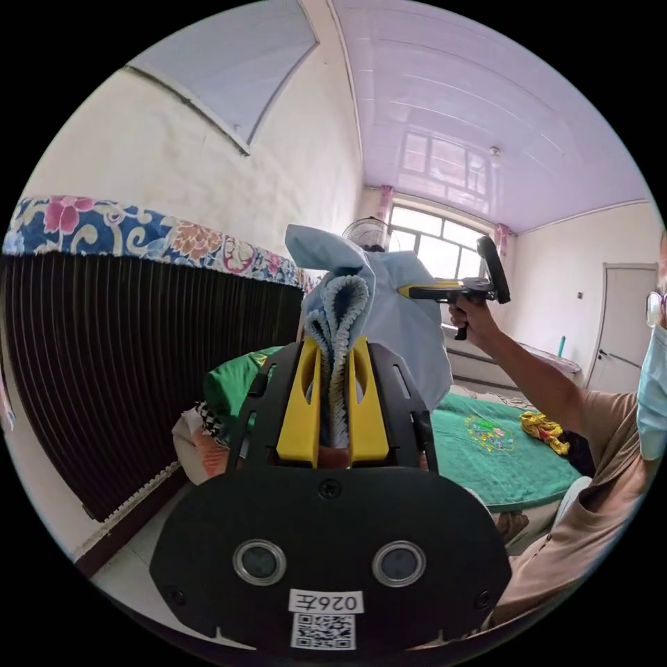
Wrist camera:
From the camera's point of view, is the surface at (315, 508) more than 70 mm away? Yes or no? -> no
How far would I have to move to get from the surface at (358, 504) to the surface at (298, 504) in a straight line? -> approx. 17 mm
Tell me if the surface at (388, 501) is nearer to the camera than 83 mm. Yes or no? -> yes
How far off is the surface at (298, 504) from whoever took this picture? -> approx. 42 mm
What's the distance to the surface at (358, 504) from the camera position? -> approx. 43 mm
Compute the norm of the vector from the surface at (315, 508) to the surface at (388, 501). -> approx. 20 mm
